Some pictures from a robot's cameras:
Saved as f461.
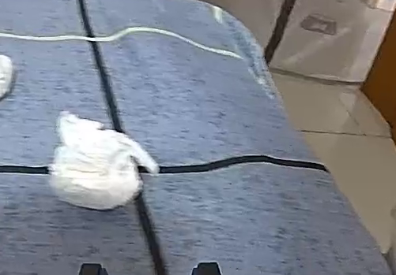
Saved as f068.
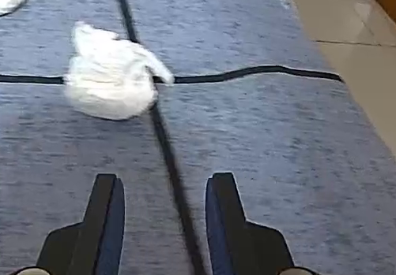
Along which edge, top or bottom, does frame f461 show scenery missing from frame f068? Top.
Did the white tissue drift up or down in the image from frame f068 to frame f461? Down.
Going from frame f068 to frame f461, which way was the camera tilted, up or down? Up.
